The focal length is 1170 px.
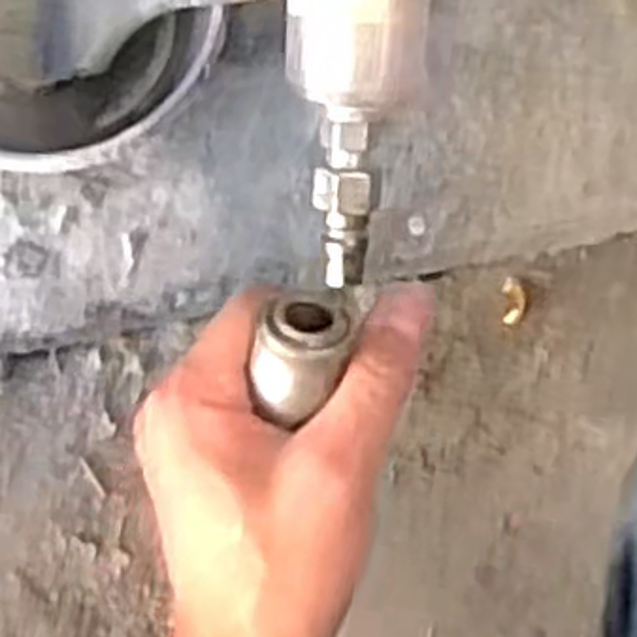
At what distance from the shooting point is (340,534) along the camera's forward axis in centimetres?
31.7

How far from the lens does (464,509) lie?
2.199ft

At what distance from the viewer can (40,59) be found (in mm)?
582

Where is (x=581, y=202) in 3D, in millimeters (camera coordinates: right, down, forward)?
(136, -61, 625)

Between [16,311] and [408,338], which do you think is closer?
[408,338]

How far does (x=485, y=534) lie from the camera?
67.0 cm

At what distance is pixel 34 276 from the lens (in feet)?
1.963

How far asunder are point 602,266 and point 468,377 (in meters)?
0.099

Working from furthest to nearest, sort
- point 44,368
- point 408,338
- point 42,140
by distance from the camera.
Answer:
point 44,368, point 42,140, point 408,338

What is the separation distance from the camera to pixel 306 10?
27.9 cm

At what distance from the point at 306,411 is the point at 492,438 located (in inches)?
14.32

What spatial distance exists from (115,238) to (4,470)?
15.7 cm

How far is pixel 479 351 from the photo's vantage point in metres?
0.678

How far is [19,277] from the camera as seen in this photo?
59.9 cm

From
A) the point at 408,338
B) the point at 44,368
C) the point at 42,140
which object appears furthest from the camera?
the point at 44,368

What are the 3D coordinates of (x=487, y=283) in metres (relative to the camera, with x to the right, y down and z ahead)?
(0.095, -0.020, 0.680)

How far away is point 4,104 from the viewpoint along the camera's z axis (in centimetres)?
57.4

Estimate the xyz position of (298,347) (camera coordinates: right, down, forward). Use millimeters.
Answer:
(-6, 8, 320)

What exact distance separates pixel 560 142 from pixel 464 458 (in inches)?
7.22

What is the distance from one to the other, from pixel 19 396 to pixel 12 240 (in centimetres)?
10.1

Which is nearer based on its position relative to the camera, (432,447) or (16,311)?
(16,311)

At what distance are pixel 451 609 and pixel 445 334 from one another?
6.04 inches
